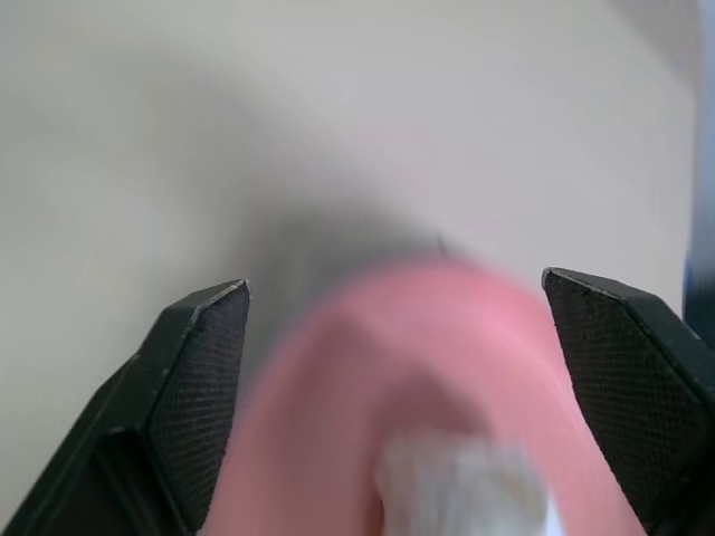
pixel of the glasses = no glasses visible
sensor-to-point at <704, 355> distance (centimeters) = 6.2
